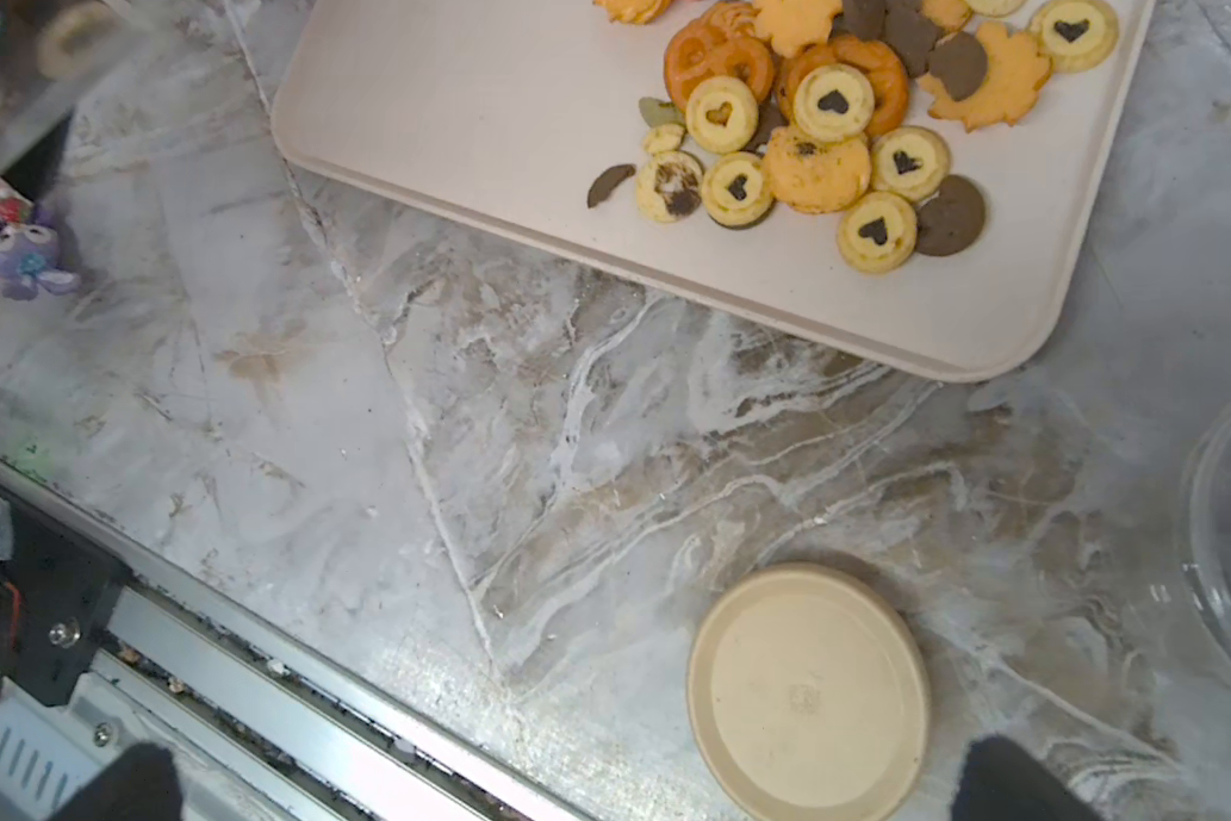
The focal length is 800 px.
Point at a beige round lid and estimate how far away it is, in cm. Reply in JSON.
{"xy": [807, 686], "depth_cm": 27.5}
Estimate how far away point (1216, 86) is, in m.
0.29
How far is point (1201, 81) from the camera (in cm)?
29.3
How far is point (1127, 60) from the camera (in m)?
0.29
